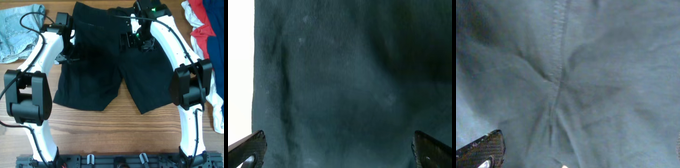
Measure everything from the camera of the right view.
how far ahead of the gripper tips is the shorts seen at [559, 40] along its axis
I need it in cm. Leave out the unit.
9.5
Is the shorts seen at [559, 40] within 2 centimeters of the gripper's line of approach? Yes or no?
no
